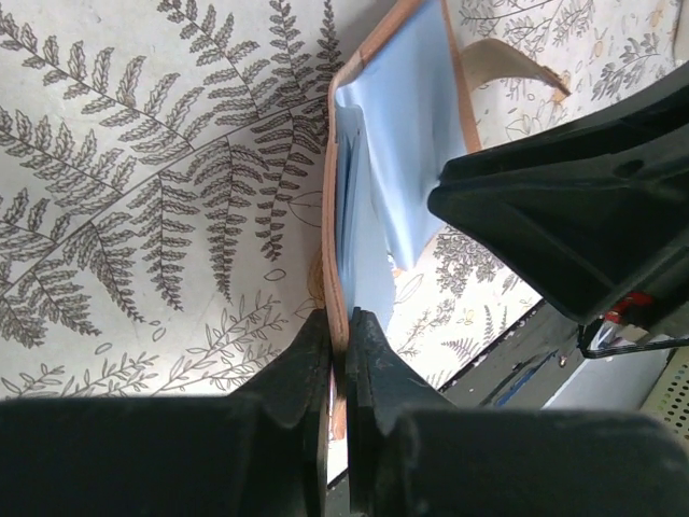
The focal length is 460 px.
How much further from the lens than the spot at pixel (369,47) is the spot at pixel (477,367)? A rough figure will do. ~155mm
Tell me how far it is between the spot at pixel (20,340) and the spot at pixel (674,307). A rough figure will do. ~203mm
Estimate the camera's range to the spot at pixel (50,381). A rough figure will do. ~133mm
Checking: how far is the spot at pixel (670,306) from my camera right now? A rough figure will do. ~158mm
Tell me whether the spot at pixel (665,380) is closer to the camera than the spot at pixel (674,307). no
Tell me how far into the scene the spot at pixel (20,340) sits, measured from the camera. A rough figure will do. ~125mm
